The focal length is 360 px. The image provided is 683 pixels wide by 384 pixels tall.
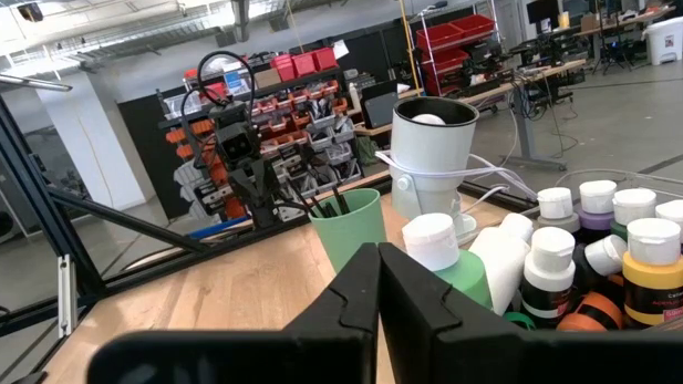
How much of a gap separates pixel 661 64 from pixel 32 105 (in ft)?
26.852

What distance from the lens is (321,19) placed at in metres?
4.834

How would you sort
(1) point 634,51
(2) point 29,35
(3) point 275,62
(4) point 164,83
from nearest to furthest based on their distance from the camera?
(3) point 275,62
(2) point 29,35
(4) point 164,83
(1) point 634,51

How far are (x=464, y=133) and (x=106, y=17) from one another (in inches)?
182.73

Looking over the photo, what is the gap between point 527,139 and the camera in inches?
116.74

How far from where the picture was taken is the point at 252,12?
4.473 meters

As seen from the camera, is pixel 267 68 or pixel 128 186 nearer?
pixel 267 68

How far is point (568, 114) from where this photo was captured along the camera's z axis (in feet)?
13.341

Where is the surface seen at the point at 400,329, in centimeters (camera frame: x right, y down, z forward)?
(1.3, 3.0, 7.8)

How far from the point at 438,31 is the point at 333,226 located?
15.424ft

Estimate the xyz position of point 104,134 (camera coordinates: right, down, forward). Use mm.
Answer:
(-2930, -713, 4426)

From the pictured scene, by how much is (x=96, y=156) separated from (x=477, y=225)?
5099 millimetres

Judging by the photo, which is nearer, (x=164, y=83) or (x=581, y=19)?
(x=164, y=83)

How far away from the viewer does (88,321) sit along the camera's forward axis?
0.614 metres

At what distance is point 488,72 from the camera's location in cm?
273.8

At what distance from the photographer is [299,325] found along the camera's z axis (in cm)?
5.9

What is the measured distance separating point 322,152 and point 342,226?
1.964 m

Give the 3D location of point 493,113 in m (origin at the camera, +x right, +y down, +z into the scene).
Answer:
(2.178, -1.129, 5.179)

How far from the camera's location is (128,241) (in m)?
3.558

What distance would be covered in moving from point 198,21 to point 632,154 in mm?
4599

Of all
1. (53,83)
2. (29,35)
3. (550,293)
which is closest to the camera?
(550,293)

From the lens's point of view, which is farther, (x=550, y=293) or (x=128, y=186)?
(x=128, y=186)

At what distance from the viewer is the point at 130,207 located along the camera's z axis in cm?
462.3
